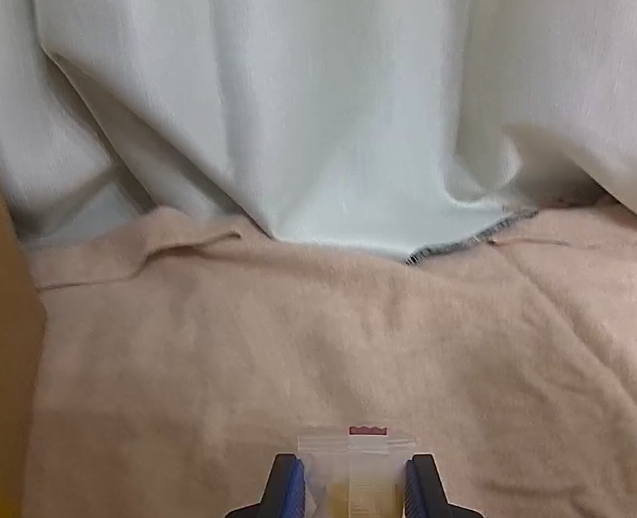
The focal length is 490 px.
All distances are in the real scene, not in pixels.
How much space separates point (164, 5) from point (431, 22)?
16.3 cm

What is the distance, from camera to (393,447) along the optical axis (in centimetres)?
11.8

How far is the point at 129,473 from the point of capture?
18.9 cm

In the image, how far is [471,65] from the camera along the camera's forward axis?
0.998ft

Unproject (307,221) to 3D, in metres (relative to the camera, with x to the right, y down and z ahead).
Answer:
(-0.007, -0.025, 0.324)

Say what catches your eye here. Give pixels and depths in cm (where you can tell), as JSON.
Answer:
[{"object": "clear snack packet", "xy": [358, 516]}, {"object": "beige blanket", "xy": [504, 356], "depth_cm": 24.5}]

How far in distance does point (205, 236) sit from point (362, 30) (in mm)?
159

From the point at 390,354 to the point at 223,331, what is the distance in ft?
0.30

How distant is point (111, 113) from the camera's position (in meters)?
0.25

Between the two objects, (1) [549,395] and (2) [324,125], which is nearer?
(1) [549,395]

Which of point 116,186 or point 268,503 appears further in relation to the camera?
point 116,186

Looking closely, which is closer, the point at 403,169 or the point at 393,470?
the point at 393,470

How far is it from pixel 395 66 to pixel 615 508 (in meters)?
0.28

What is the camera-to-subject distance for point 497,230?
0.34m

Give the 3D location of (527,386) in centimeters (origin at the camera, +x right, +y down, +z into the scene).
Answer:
(10.8, 6.4, 22.8)

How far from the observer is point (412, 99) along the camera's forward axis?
314mm

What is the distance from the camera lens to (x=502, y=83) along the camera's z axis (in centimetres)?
28.7

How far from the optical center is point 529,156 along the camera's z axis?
0.32 m
